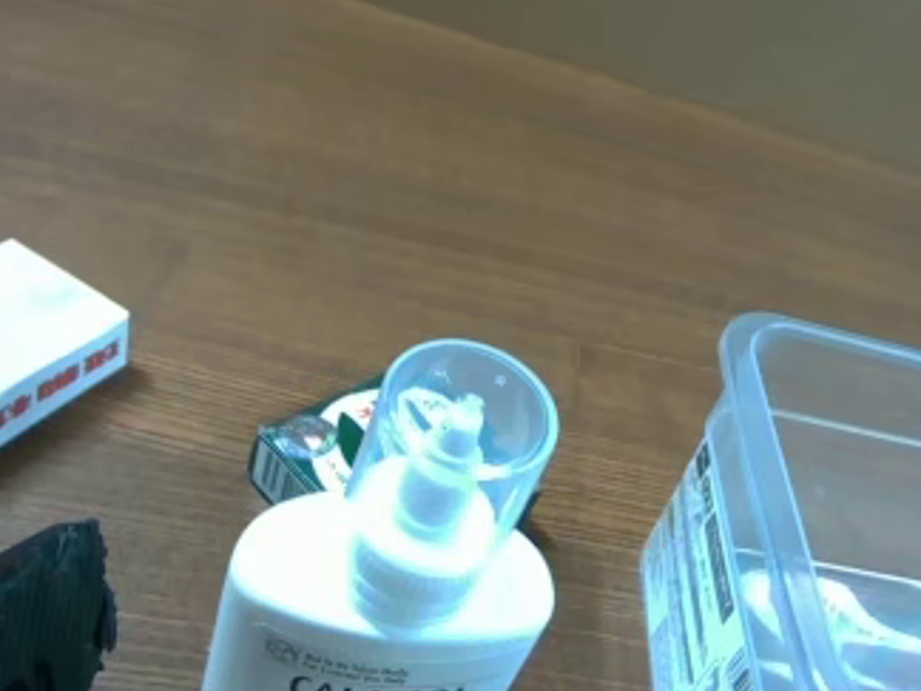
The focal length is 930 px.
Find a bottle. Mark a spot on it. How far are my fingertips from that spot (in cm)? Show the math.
Where the fingertips would meet: at (553, 570), depth ~ 9.5 cm
Bottle: at (382, 612), depth ~ 15.4 cm
Ahead = object depth - fingertip depth = 15.4 - 9.5 = 5.9 cm
Right of the fingertips ~ -2.9 cm
Down from the fingertips ~ 2.8 cm
Total distance = sqrt(ahead**2 + right**2 + down**2) = sqrt(5.9**2 + (-2.9)**2 + 2.8**2) = 7.1 cm
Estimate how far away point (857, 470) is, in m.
0.309
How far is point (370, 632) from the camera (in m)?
0.153
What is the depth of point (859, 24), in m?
0.604
